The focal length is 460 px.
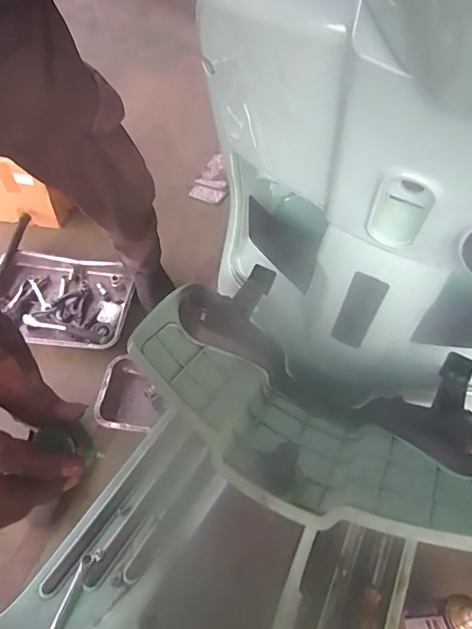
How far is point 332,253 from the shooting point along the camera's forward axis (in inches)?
18.62

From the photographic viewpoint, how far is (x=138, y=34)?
2.292 metres

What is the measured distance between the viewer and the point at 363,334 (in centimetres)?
52.0

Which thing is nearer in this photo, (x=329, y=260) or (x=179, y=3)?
(x=329, y=260)

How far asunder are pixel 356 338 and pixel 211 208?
1110 millimetres

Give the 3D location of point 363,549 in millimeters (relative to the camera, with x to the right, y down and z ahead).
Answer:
(168, 309, 602)

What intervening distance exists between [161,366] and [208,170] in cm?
133.2

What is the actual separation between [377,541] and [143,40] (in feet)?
8.031

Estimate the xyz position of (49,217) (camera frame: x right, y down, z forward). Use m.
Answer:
(-0.583, -0.303, 1.433)

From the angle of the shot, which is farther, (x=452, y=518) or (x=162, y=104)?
(x=162, y=104)

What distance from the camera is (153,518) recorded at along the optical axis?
23.82 inches

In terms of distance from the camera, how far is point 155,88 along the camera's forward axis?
7.380ft

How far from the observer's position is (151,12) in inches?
91.11

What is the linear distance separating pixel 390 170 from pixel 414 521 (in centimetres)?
26.6

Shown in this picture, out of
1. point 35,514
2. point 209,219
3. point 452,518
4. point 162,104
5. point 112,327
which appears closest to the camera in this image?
point 452,518

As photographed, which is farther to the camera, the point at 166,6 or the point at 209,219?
the point at 166,6

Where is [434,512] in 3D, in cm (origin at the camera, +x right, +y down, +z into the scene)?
(15.9, 15.9, 36.5)

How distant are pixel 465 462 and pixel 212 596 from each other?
1.036ft

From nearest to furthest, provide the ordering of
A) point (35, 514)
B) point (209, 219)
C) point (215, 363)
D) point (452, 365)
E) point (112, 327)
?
point (215, 363) → point (452, 365) → point (35, 514) → point (112, 327) → point (209, 219)

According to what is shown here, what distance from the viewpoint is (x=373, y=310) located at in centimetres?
48.8

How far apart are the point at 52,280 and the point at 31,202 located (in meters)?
0.282

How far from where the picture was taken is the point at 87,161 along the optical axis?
63.7 centimetres

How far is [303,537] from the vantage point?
55.4 centimetres
